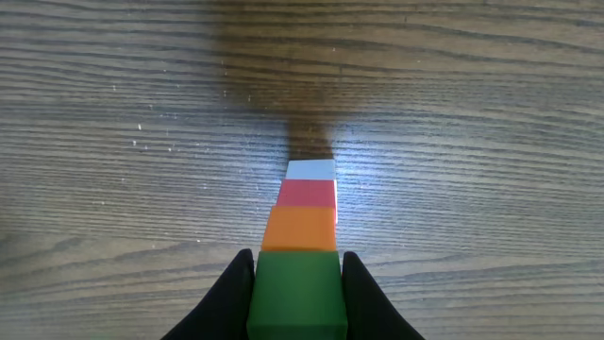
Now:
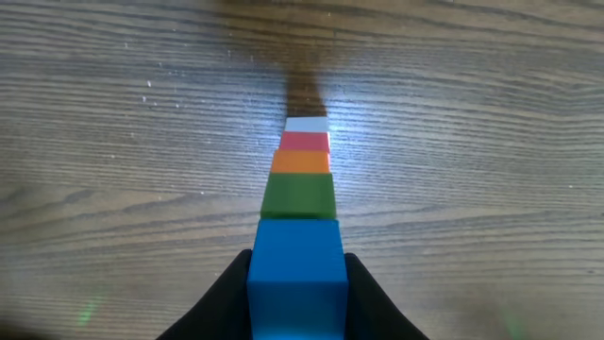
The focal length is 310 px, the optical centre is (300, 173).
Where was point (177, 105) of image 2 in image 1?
[170, 149]
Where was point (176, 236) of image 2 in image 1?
[172, 286]
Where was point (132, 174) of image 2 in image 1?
[123, 221]
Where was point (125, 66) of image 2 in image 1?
[113, 109]
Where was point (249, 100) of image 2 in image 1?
[247, 143]
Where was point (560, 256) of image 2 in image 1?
out of view
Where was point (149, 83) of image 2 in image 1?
[139, 126]
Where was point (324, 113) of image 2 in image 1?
[330, 156]
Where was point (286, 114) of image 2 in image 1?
[288, 157]
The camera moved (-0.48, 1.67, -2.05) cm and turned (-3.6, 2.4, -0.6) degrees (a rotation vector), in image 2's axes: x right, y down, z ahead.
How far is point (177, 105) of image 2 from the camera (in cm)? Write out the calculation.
In image 1: (170, 149)
Lens distortion: small
Corrected for the turn = (170, 149) rotated by (3.6, -2.4, 0.6) degrees = (154, 127)
Shift in x = 154 − 177 = -23 px
Pixels from centre = 154 − 300 = -146 px
Depth = (focal length × move right − pixels from centre × move ahead) ÷ shift = (310 × (-0.48) − (-146) × (-2.05)) ÷ (-23) = (-148.8 − 299.3) ÷ (-23) = -448.1 ÷ (-23) = 19.5 cm
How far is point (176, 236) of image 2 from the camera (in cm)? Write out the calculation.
In image 1: (172, 286)
Lens distortion: small
Corrected for the turn = (172, 286) rotated by (3.6, -2.4, 0.6) degrees = (158, 265)
Shift in y = 265 − 236 = 29 px
Pixels from centre = 265 − 173 = 92 px
Depth = (focal length × move down − pixels from centre × move ahead) ÷ shift = (310 × 1.67 − 92 × (-2.05)) ÷ 29 = (517.7 − (-188.6)) ÷ 29 = 706.3 ÷ 29 = 24.4 cm
